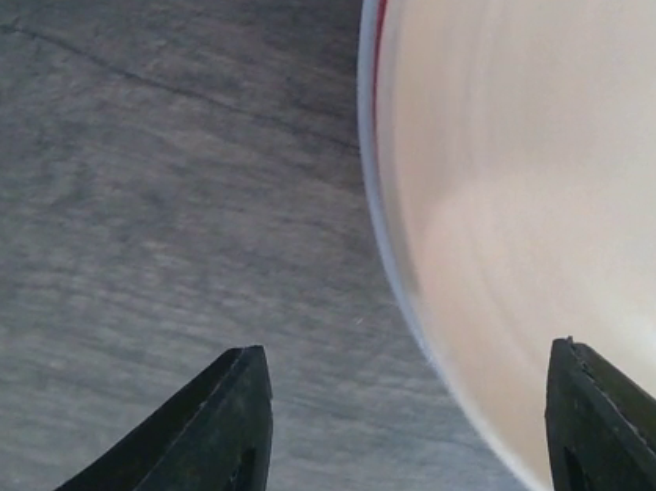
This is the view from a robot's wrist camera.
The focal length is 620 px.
the white plate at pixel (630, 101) horizontal side vs hand - right
gripper advance to level with the white plate - 2.0 inches
Up or down in image to aim the jaws at the white plate - up
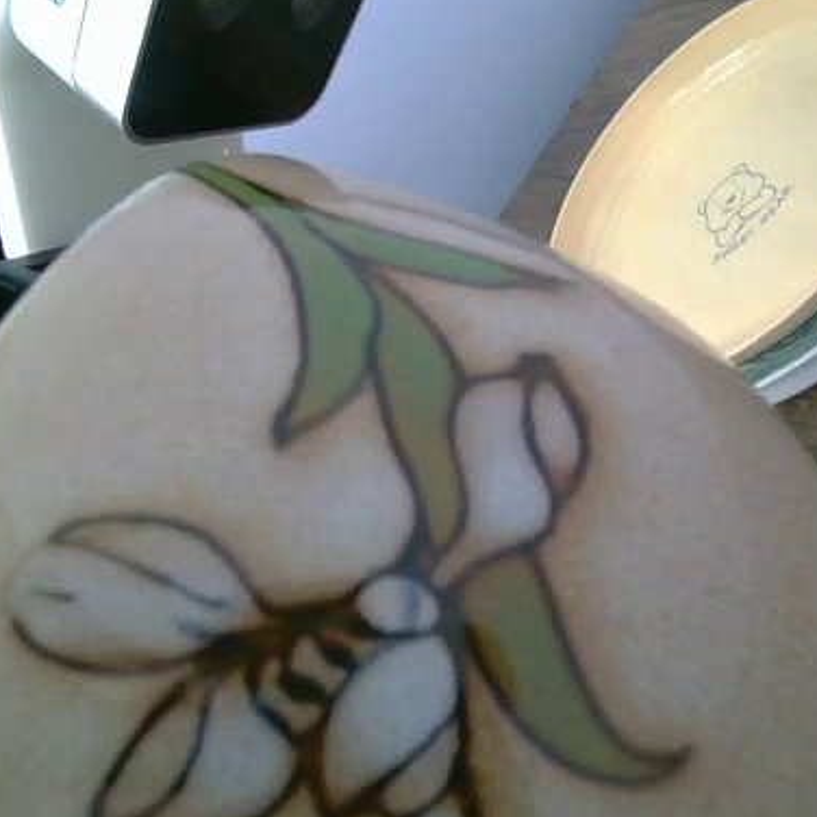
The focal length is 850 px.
the orange-yellow plate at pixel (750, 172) horizontal side vs hand - right
gripper advance to level with the orange-yellow plate - 13.2 inches
Up or down in image to aim the jaws at the orange-yellow plate - up
